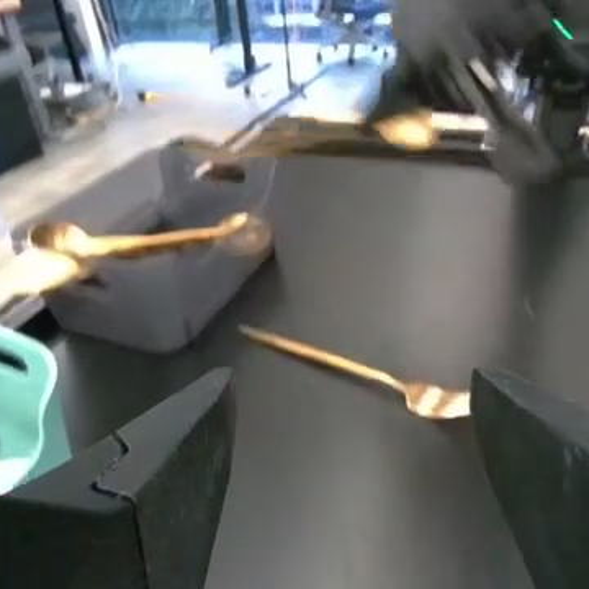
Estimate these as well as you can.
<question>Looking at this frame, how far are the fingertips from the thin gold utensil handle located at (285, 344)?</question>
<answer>27.3 centimetres</answer>
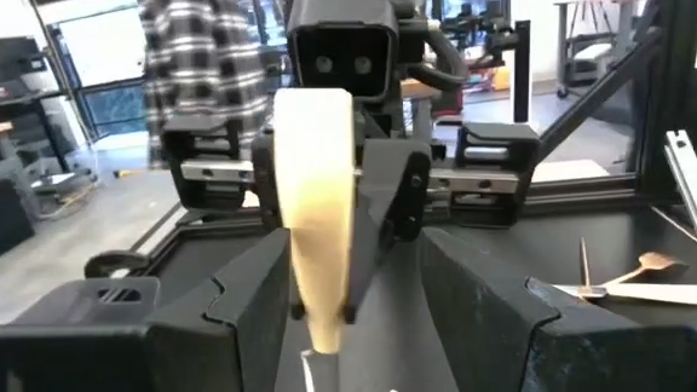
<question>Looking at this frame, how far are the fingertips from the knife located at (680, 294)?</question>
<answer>44.5 centimetres</answer>
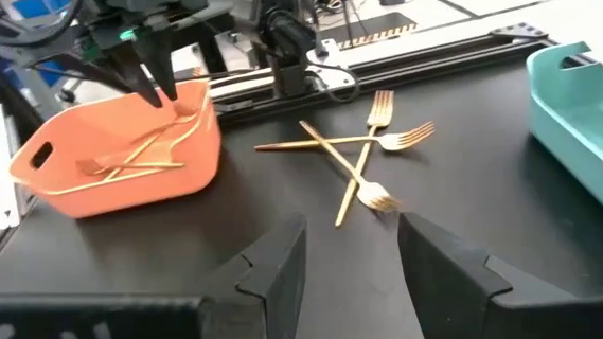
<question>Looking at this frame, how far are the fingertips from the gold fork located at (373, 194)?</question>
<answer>23.7 centimetres</answer>
